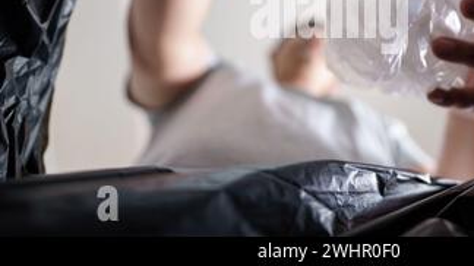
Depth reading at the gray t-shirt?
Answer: 1.52 meters
